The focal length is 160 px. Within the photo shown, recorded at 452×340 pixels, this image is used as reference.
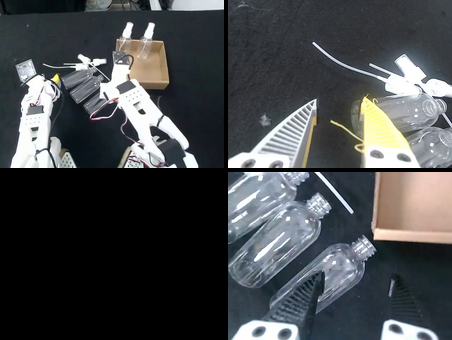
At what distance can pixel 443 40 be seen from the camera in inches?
10.68

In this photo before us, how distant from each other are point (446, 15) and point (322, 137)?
1.038 ft

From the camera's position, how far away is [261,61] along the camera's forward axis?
0.194 m

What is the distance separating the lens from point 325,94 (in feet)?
0.634

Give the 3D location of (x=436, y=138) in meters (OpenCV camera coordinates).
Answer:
(0.112, 0.063, 0.177)

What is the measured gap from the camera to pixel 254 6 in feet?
0.734

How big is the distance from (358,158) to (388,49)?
157 mm

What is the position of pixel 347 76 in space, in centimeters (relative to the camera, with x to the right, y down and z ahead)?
(1.5, -0.7, 20.9)

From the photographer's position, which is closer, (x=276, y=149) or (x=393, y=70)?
(x=276, y=149)

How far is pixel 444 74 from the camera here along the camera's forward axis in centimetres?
24.3

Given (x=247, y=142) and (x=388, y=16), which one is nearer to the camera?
(x=247, y=142)

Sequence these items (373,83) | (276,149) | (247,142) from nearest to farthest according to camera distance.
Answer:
(276,149)
(247,142)
(373,83)

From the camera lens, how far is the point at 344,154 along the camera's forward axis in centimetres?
17.2

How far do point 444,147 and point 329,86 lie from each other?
5.69 inches

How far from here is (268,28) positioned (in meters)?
0.214

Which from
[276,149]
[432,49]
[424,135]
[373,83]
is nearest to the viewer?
[276,149]

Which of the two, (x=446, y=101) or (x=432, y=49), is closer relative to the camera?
(x=446, y=101)

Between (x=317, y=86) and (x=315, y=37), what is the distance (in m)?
0.074

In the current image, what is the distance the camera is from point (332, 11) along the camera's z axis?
0.247 metres

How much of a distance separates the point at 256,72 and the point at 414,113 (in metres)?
0.186

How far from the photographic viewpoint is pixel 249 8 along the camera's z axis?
22.1cm

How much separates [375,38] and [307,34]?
10.2 cm

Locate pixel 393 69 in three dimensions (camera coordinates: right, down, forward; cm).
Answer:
(8.2, -1.8, 22.7)
